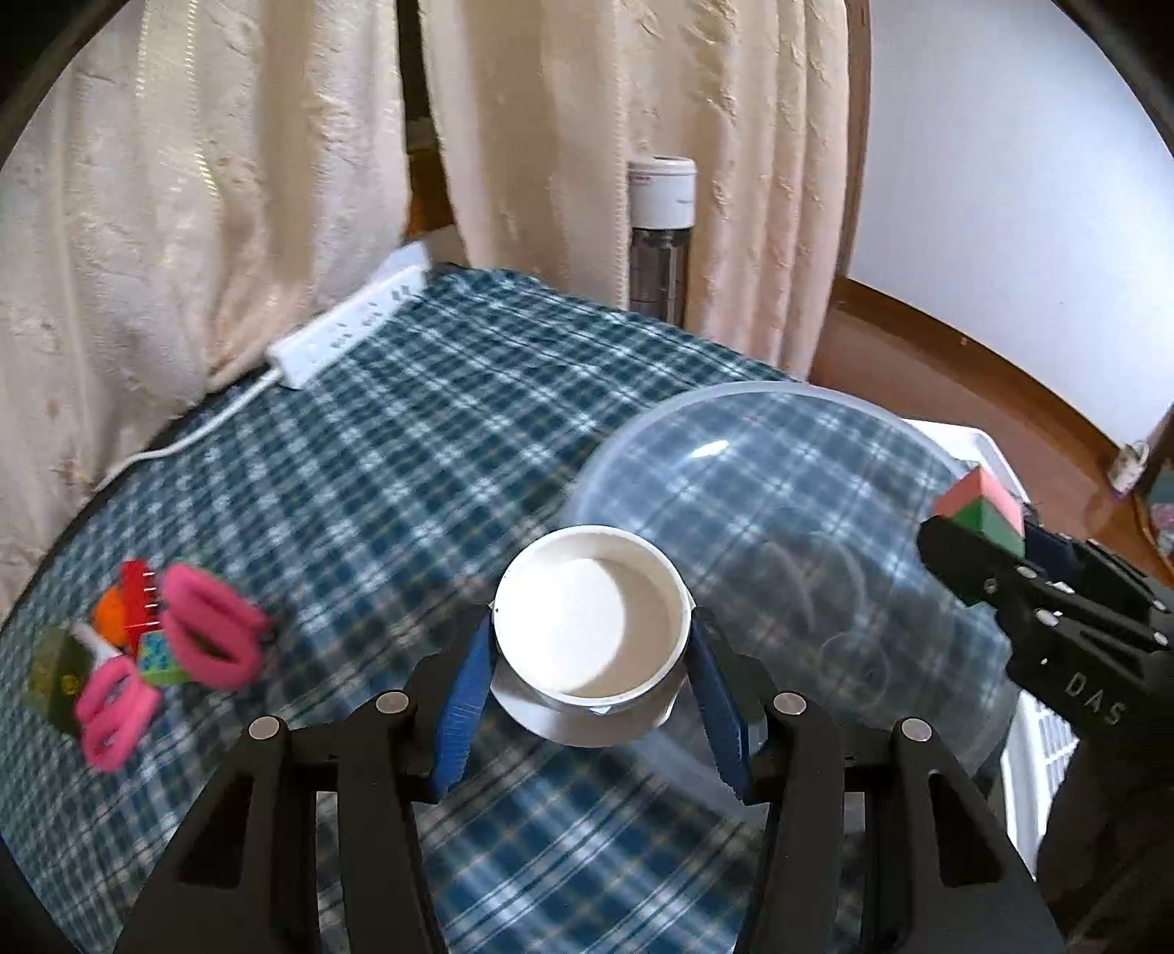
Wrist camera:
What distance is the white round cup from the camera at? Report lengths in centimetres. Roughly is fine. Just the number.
11
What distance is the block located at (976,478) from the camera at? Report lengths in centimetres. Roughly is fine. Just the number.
13
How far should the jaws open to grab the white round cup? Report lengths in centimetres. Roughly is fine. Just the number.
5
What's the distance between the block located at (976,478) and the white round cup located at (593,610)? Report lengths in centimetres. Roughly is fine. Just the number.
15
